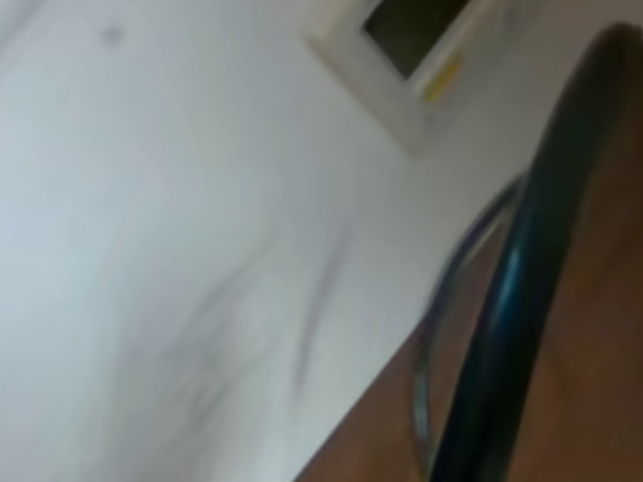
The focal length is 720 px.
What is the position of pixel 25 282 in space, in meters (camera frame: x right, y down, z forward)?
(-0.146, 0.022, 0.381)

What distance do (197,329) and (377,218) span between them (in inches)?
5.62

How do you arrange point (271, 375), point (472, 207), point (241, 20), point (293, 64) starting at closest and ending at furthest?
point (241, 20), point (293, 64), point (271, 375), point (472, 207)

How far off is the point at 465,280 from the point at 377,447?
0.499 feet

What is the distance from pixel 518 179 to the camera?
57.2 centimetres

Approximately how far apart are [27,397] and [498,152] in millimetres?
358

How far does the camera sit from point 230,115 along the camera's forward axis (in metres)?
0.400

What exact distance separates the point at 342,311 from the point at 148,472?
0.171m

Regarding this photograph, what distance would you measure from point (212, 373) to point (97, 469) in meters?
0.091

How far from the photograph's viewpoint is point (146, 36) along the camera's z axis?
1.168ft

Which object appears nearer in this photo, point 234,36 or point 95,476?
point 234,36

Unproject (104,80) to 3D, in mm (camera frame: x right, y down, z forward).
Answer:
(-99, -74, 355)

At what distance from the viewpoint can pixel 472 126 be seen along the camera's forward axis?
51.0cm

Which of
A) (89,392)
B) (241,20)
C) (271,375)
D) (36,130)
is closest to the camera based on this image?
(36,130)

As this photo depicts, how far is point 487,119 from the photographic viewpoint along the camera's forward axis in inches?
20.33

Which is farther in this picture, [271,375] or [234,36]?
[271,375]

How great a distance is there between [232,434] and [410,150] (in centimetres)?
24.0

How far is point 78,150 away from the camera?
1.196ft

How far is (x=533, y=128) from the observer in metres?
0.551

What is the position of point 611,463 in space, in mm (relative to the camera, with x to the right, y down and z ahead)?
(194, 149, 449)

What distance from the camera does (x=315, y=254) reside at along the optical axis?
1.589 feet

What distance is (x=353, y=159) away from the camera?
0.462 m
